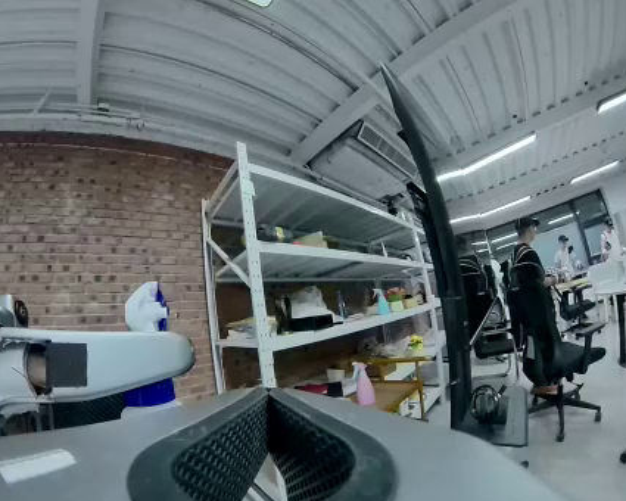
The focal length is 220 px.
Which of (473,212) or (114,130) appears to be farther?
(473,212)

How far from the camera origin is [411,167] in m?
2.547

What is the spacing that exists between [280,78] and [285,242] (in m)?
1.425

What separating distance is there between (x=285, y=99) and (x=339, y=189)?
114.1 cm

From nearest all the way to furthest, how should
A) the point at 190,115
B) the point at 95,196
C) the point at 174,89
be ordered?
1. the point at 95,196
2. the point at 174,89
3. the point at 190,115

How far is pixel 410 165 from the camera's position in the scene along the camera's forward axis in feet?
8.284

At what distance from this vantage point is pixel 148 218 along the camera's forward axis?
45.85 inches

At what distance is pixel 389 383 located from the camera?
3.558 feet

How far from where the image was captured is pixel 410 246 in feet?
9.564

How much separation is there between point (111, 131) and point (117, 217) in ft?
2.378

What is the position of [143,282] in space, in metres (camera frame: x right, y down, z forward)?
(-0.966, 0.170, 1.040)

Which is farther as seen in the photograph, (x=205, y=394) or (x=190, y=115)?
(x=190, y=115)

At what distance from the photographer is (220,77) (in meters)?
1.382

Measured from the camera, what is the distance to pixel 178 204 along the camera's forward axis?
1.342 m

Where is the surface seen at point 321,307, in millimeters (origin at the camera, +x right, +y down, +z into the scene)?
(58, 340, 1324)

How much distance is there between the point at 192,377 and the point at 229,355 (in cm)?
26.6

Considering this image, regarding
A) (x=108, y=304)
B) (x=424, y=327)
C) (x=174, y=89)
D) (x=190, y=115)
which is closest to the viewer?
(x=108, y=304)

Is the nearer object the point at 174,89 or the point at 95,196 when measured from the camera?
the point at 95,196

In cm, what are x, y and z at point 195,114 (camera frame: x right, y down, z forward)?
(-95.6, -120.5, 160.1)

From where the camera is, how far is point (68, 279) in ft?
2.441

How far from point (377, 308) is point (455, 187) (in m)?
3.281

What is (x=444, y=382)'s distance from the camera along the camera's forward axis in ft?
5.293

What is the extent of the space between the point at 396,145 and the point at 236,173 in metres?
2.094
